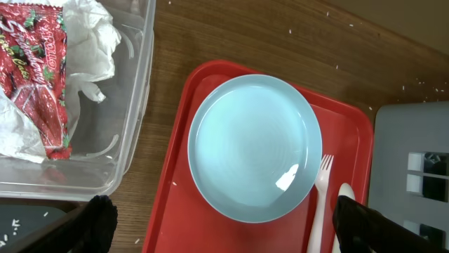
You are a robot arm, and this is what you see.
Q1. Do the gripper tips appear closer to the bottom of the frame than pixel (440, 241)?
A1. No.

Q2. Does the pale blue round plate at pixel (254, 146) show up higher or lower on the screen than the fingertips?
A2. In the frame, the pale blue round plate at pixel (254, 146) appears higher than the fingertips.

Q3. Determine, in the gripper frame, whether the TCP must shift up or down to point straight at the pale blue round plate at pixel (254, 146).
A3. Move the gripper down.

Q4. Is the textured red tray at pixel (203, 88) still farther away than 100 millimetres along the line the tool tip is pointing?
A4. yes

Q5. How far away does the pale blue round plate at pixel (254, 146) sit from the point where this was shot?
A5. 303 millimetres from the camera.

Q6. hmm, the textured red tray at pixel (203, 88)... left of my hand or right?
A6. The textured red tray at pixel (203, 88)? left.

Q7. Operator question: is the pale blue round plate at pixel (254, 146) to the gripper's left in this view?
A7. no

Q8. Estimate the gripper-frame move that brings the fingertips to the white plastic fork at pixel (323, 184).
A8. Move the gripper 142 millimetres right, 146 millimetres down and 187 millimetres forward.

